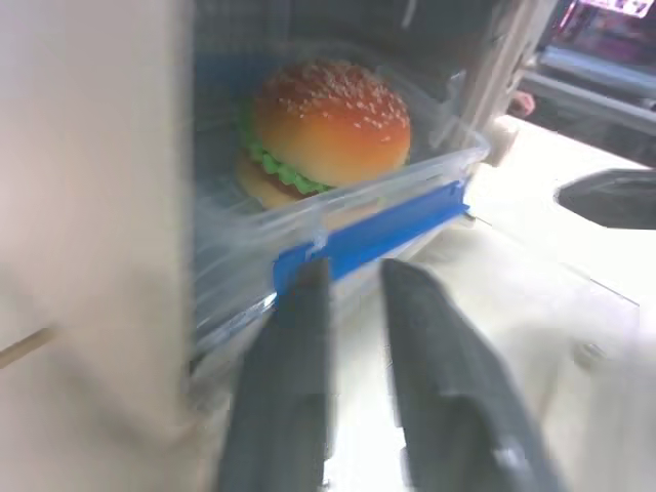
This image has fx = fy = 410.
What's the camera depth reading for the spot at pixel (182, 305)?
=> About 9.5 centimeters
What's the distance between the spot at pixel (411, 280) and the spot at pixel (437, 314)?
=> About 1.1 centimeters
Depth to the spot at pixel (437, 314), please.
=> About 7.2 centimeters
